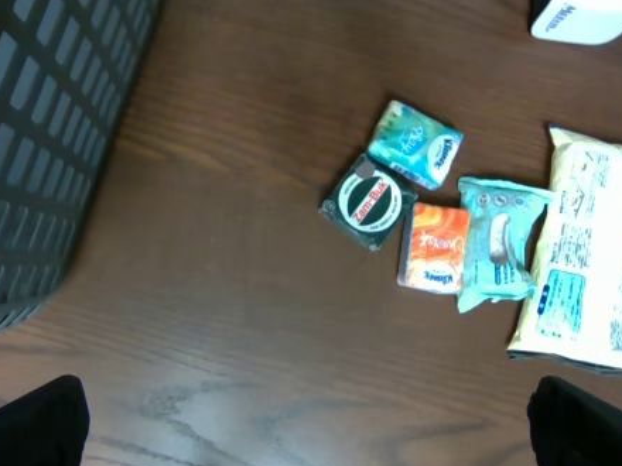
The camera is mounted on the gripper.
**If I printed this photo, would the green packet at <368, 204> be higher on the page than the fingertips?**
yes

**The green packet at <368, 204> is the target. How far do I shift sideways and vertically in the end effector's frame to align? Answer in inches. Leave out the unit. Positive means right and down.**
(2.2, 3.0)

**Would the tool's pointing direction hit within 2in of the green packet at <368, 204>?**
no

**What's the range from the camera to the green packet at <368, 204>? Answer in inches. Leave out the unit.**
15.9

